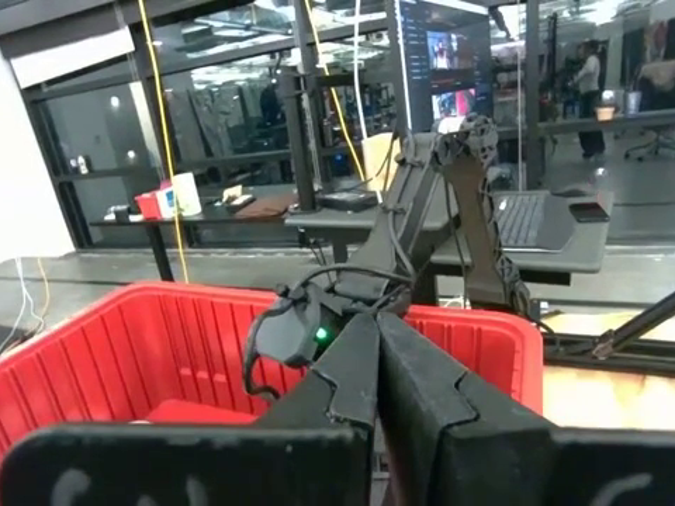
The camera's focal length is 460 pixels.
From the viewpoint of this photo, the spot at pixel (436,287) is 1.16m away.
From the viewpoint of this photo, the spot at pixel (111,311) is 0.64m away.
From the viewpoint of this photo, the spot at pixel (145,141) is 4.09m away.
